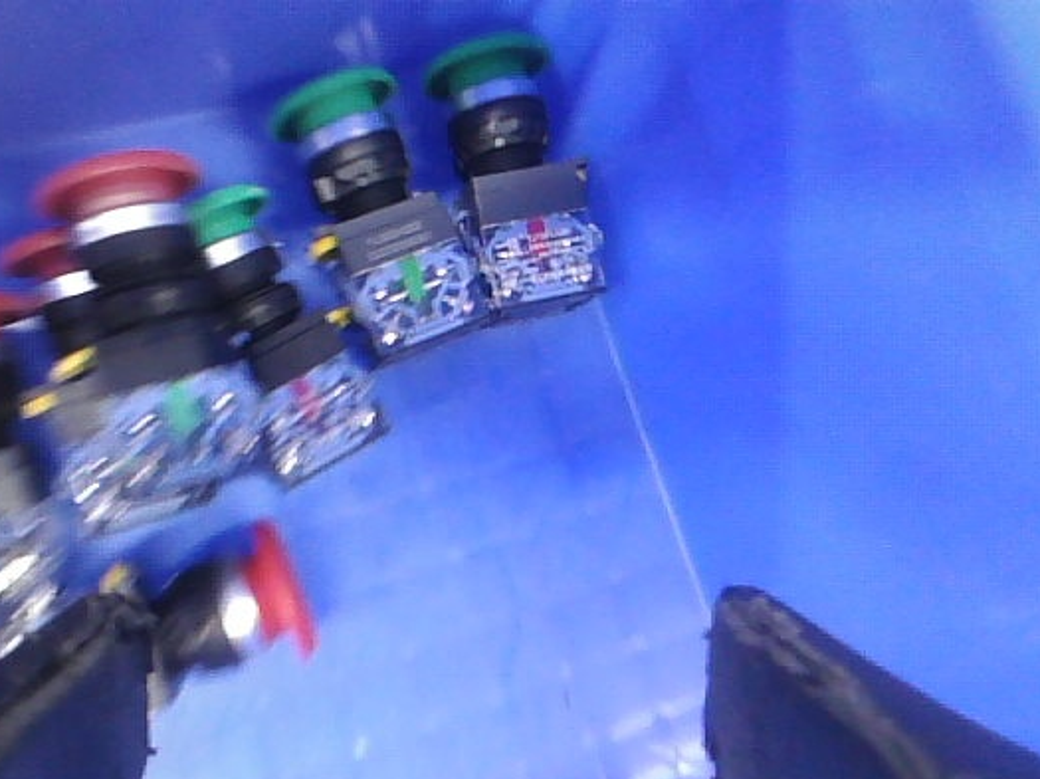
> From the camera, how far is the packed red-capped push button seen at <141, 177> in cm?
22.1
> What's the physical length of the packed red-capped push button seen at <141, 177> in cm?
3.6
